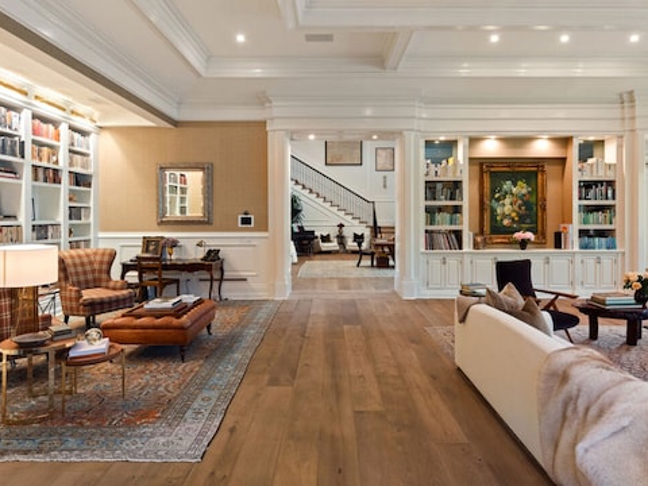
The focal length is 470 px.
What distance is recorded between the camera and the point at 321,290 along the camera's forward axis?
845cm

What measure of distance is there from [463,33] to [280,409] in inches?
183

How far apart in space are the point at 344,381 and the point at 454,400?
902mm

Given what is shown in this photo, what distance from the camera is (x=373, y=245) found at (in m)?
12.4

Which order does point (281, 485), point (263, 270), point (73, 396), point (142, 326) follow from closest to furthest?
1. point (281, 485)
2. point (73, 396)
3. point (142, 326)
4. point (263, 270)

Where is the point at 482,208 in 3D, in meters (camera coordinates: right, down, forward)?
(2.81, -0.61, 8.20)

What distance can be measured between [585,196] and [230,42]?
622 centimetres

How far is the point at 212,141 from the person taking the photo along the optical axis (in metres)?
7.90

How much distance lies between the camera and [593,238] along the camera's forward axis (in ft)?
25.6

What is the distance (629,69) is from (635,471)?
660cm

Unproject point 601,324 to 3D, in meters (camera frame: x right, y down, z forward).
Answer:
(3.50, 1.03, 5.79)

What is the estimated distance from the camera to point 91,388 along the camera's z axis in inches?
149

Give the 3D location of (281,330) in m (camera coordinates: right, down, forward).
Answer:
(-0.51, 1.05, 5.67)

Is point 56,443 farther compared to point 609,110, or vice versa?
point 609,110

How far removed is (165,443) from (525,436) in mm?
2079

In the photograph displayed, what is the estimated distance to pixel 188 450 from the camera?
2735mm

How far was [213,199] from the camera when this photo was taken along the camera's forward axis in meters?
7.97

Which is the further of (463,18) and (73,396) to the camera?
(463,18)

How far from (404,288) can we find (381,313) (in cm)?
132

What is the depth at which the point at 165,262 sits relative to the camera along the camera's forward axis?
7.26 meters

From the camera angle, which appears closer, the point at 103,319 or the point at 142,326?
the point at 142,326

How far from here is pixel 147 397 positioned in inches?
140

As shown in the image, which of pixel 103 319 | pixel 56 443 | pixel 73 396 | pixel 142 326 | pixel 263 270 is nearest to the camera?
pixel 56 443
